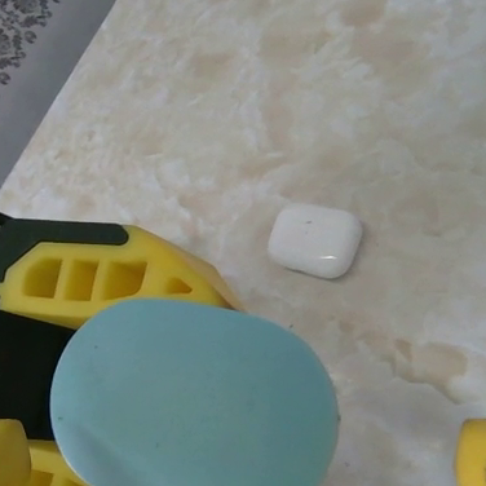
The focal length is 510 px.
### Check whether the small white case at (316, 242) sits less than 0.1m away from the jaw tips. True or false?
false

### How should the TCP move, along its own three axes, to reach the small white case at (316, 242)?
right by 0.048m, then down by 0.059m, then forward by 0.219m

